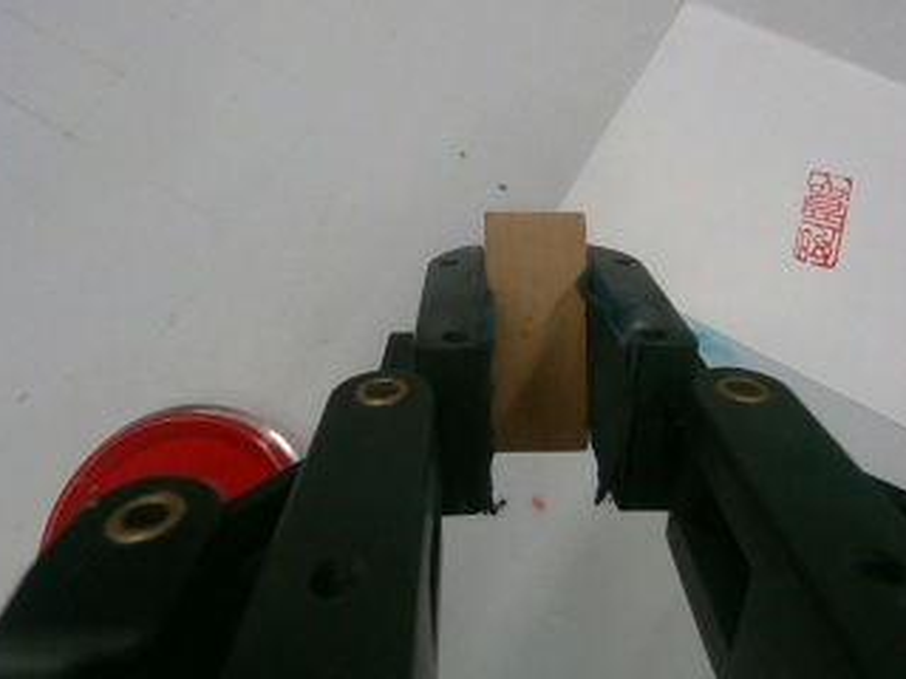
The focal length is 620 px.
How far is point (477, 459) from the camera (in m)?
0.09
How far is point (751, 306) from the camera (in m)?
0.19
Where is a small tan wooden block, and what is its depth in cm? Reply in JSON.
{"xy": [533, 239], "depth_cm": 10.5}
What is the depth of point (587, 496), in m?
0.17
